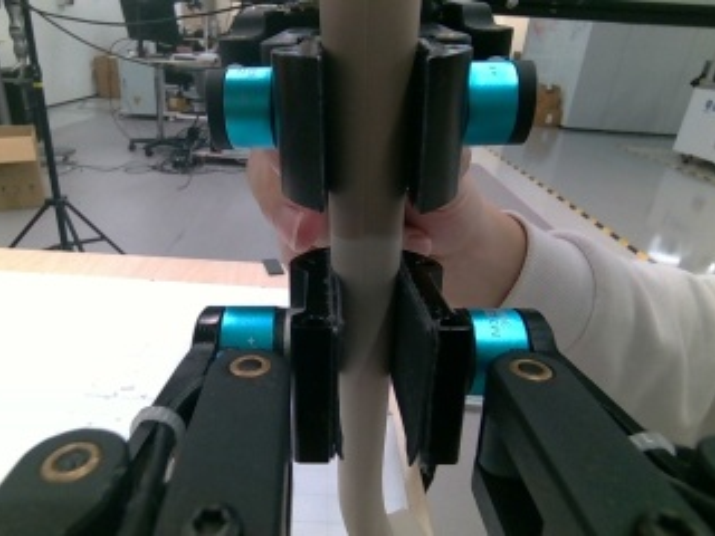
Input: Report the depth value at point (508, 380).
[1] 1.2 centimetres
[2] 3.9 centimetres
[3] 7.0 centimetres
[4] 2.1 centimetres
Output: 3
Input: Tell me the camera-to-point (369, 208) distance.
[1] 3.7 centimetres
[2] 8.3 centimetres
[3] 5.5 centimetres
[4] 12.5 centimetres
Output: 2
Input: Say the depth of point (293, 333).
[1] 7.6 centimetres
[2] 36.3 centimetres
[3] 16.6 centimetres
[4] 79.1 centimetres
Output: 1
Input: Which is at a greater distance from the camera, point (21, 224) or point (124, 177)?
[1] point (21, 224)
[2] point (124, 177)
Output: 2
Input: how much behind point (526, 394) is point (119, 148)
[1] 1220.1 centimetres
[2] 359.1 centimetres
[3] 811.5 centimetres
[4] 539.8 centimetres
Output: 2
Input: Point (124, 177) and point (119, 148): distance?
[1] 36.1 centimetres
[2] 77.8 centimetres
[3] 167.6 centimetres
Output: 2
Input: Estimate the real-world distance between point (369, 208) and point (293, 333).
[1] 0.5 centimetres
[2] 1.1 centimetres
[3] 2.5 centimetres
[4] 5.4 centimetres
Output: 3
